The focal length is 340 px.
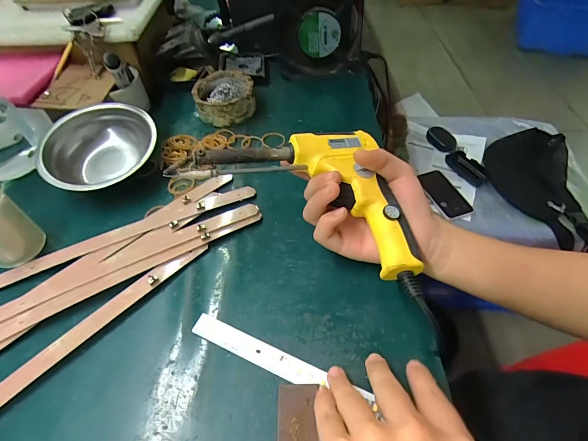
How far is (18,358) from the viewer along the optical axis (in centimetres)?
28.6

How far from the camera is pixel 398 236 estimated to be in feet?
0.89

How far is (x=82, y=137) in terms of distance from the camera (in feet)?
1.38

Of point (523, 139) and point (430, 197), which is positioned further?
point (523, 139)

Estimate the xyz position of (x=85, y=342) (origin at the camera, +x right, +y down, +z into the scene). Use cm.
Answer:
(-17.2, 10.1, 28.4)

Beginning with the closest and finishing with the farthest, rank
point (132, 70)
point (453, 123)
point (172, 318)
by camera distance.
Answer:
point (172, 318)
point (132, 70)
point (453, 123)

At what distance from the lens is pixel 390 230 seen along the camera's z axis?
0.28 m

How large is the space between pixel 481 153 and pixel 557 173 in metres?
0.20

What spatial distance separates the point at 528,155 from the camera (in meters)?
0.92

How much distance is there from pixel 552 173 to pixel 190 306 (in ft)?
3.24

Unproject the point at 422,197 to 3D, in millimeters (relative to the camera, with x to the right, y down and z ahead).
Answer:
(114, -20, 307)

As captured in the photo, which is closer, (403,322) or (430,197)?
(403,322)

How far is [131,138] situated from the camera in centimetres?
43.1

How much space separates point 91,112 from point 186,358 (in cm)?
32.7

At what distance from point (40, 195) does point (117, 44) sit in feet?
0.83

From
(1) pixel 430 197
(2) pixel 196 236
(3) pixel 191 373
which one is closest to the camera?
(3) pixel 191 373

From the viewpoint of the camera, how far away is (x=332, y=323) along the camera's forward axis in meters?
0.29

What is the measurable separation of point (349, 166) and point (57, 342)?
286mm

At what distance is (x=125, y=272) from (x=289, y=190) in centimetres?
18.4

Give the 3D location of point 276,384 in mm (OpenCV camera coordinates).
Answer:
(-13, 123, 259)

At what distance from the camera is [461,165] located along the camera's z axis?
89.5cm

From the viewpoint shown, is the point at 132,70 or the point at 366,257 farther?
the point at 132,70

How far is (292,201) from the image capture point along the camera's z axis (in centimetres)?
37.8
